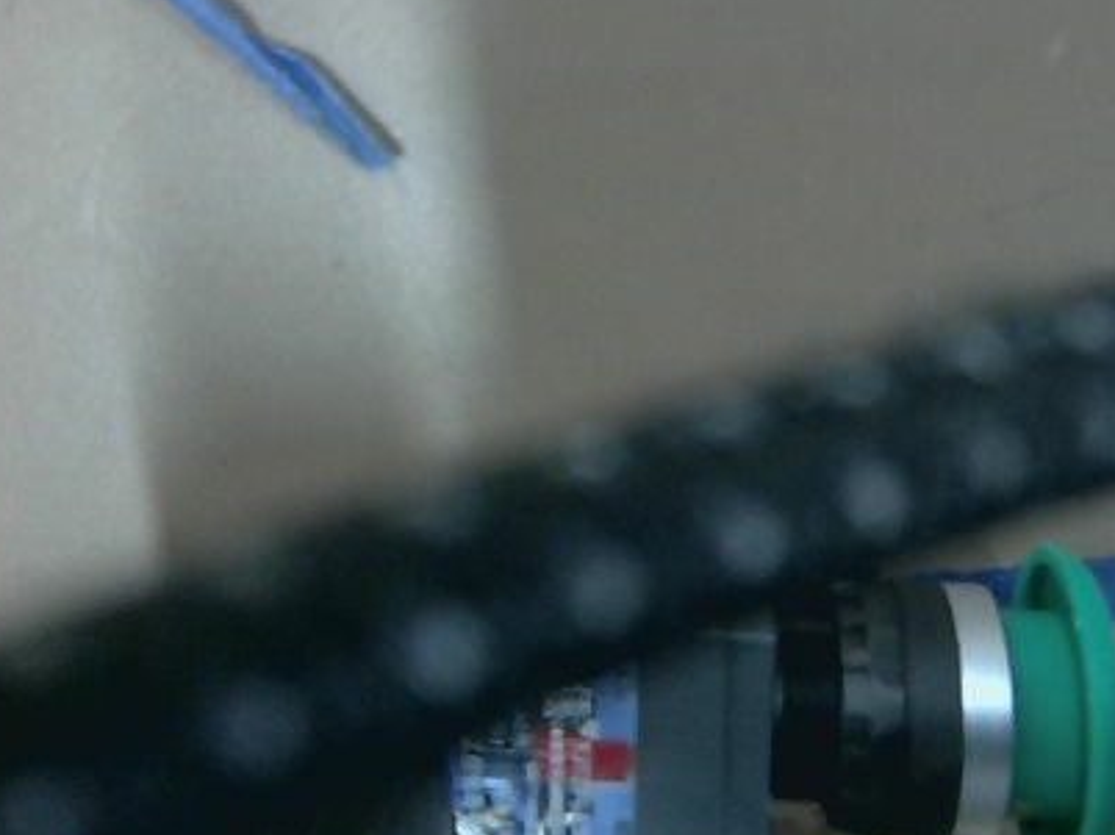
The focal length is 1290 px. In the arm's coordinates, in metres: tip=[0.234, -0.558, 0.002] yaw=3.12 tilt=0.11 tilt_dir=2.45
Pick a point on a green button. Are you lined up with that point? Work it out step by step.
Green button: pixel (1049, 719)
Where the gripper would land: (822, 754)
Error right in the picture ≈ 0.022 m
Error up in the picture ≈ 0.013 m
Picture right, in the arm's axes = (cos(yaw), sin(yaw)) = (cos(3.12), sin(3.12)) = (-1.000, 0.022)
Picture up, in the arm's axes = (-sin(yaw), cos(yaw)) = (-0.022, -1.000)
Move = error right × picture right + error up × picture up = 0.022 × (-1.000, 0.022) + 0.013 × (-0.022, -1.000) = (-0.022, -0.013) m
Goal = tip + move = (0.234, -0.558) + (-0.022, -0.013) = (0.212, -0.571) m
Distance to move = √((-0.022)² + (-0.013)²) = 0.026 m
Lined up (within 0.02 m)? 0.026 ≥ 0.02, so no
